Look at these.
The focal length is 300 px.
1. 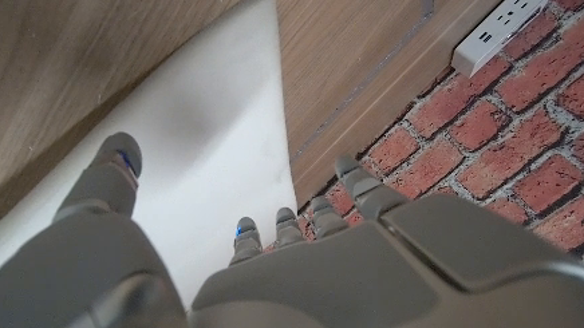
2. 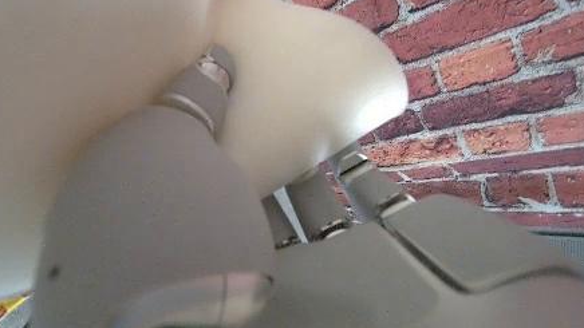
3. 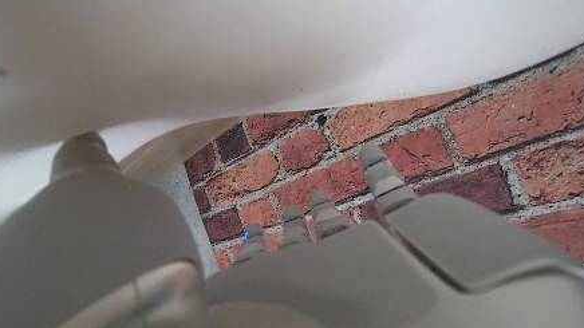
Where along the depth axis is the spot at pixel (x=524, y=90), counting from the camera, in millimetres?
382

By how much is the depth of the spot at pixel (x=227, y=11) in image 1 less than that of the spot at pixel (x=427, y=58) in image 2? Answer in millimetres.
308

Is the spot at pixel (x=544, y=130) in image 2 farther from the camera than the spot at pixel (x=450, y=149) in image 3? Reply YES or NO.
YES.

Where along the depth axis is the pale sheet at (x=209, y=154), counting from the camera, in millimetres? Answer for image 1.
280

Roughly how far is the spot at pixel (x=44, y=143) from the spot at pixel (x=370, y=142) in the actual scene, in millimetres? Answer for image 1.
621

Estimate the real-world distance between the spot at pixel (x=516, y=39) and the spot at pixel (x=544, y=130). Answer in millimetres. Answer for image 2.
154

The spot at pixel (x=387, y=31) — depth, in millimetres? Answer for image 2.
496

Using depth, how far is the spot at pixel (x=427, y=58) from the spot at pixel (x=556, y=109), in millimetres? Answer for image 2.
181

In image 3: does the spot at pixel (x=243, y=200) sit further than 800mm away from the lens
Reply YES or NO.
NO.

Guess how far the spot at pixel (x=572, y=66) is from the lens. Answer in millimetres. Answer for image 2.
447

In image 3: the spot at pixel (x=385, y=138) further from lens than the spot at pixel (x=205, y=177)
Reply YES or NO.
NO.

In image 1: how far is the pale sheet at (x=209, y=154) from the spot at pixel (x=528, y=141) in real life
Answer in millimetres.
597

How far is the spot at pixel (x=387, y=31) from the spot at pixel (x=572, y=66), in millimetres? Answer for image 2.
224

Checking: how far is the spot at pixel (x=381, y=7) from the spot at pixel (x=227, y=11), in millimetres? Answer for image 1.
194

